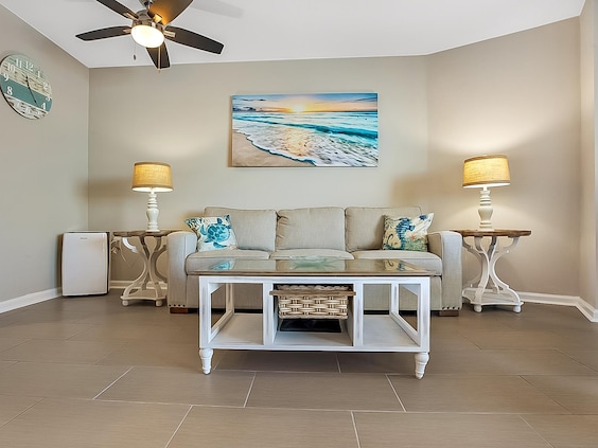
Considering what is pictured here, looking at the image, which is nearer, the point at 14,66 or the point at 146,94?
the point at 14,66

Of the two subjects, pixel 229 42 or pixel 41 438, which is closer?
pixel 41 438

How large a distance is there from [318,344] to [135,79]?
132 inches

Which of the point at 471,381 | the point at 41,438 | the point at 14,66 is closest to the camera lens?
the point at 41,438

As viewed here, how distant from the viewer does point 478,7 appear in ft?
8.57

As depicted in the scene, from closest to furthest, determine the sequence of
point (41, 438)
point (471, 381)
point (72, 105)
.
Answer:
point (41, 438) → point (471, 381) → point (72, 105)

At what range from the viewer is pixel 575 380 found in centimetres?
140

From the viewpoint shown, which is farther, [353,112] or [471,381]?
[353,112]

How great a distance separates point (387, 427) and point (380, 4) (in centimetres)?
277

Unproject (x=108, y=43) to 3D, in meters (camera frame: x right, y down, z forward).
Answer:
(-1.75, -1.65, 2.99)

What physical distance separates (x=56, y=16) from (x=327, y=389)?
336 cm

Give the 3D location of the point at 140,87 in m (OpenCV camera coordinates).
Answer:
(-1.66, -1.43, 3.41)

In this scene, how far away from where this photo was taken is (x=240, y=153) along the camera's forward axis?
3.32 metres

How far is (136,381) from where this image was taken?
1.35 metres

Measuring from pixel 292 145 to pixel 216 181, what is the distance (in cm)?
85

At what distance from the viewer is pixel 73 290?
2.91m

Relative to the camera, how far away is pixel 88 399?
1.20 m

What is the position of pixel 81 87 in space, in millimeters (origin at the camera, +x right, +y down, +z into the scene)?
(-2232, -1400, 3325)

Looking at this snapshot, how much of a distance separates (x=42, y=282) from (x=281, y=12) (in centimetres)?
304

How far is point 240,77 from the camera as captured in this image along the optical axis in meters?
3.37

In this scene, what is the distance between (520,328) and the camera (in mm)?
2142

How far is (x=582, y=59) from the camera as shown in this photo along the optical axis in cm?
266

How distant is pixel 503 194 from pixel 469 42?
56.3 inches
